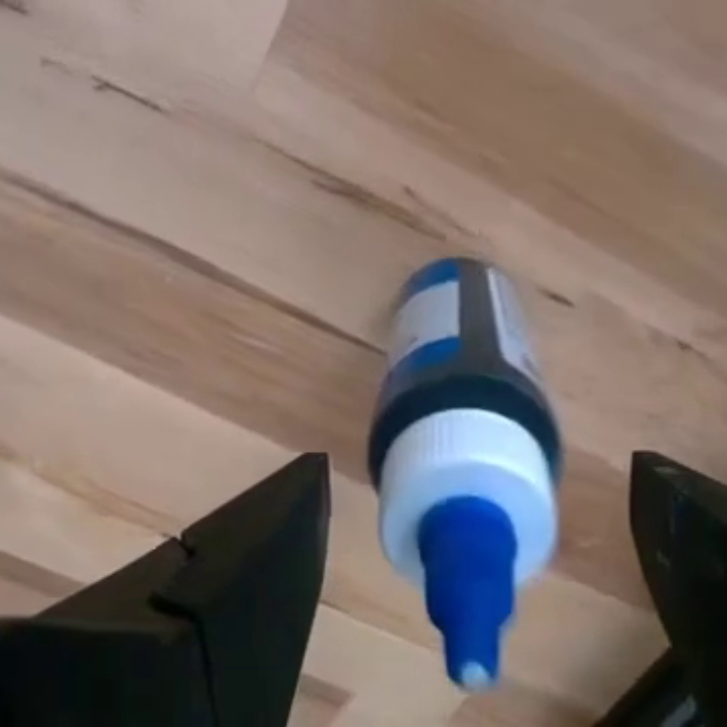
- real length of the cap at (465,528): 2.5 cm
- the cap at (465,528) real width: 1.1 cm
